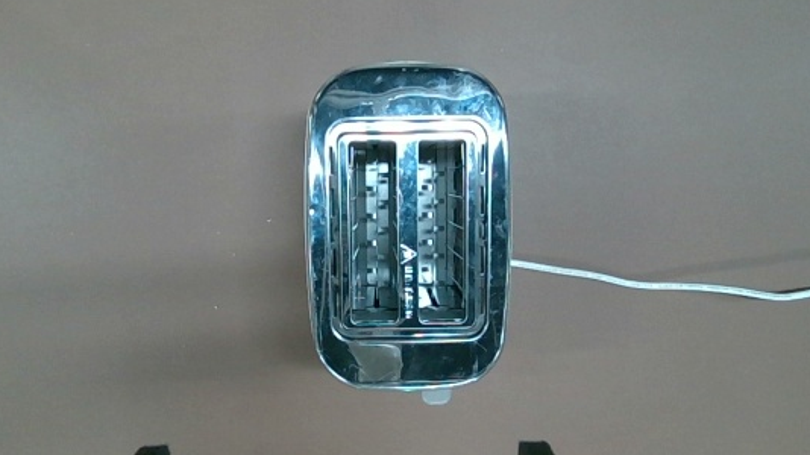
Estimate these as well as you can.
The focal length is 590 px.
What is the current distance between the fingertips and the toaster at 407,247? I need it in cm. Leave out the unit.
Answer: 28.5
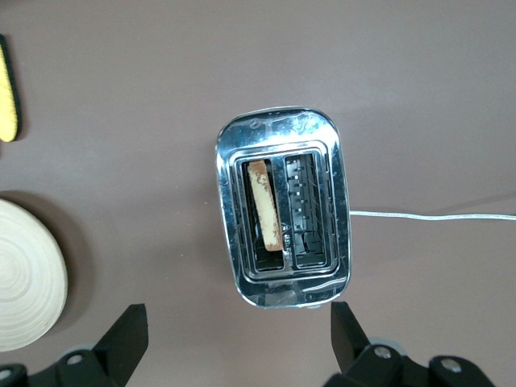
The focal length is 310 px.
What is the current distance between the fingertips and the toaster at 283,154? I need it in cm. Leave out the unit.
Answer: 23.0
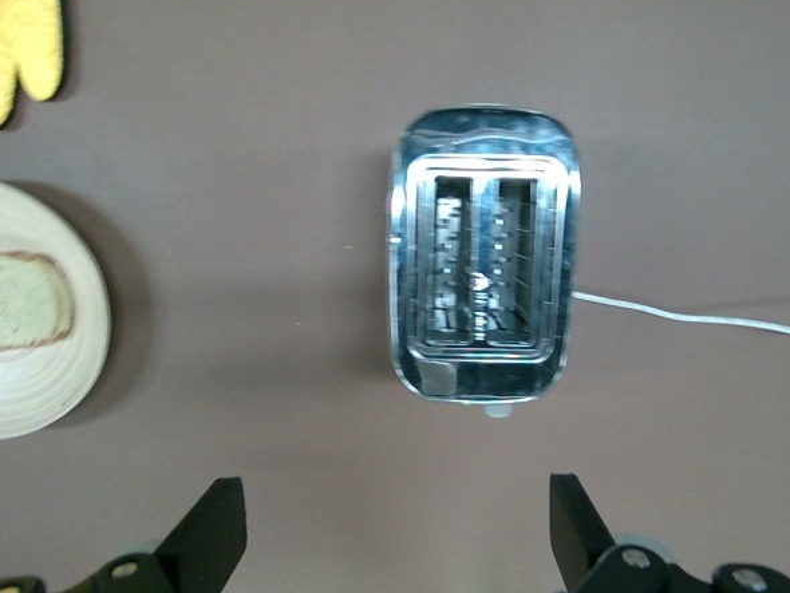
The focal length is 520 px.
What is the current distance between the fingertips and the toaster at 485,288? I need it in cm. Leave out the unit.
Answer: 28.2
